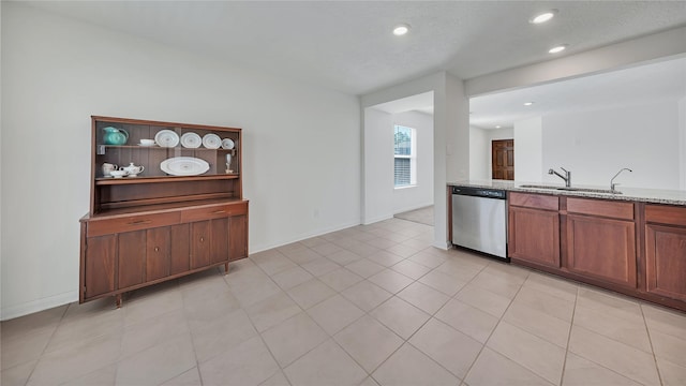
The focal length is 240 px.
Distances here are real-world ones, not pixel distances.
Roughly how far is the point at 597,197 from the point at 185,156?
4.32m

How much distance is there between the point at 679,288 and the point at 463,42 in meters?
2.90

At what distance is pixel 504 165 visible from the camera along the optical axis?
8445 mm

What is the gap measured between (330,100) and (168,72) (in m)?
2.35

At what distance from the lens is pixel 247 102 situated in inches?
128

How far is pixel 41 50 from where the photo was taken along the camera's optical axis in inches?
82.0

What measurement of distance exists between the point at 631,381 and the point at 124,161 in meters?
4.23

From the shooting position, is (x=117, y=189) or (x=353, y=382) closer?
(x=353, y=382)

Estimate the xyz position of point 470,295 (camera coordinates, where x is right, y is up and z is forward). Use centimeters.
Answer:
(120, -97, 226)

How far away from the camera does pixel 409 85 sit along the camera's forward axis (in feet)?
12.5

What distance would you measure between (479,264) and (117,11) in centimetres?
454

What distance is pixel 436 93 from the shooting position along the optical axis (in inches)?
136

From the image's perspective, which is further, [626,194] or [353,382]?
[626,194]

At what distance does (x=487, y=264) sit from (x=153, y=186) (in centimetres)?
400

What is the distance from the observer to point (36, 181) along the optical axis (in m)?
2.08

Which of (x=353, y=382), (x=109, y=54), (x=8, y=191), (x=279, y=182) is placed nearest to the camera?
(x=353, y=382)

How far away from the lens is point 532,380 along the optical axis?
1360mm

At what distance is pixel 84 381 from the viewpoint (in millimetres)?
1388

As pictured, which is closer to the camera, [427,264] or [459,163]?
[427,264]

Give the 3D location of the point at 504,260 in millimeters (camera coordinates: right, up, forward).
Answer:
(2053, -852, 3033)

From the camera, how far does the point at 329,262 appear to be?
10.0ft

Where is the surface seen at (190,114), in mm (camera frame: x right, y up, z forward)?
(-1810, 933, 2824)

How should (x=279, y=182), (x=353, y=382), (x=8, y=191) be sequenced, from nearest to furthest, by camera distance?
1. (x=353, y=382)
2. (x=8, y=191)
3. (x=279, y=182)
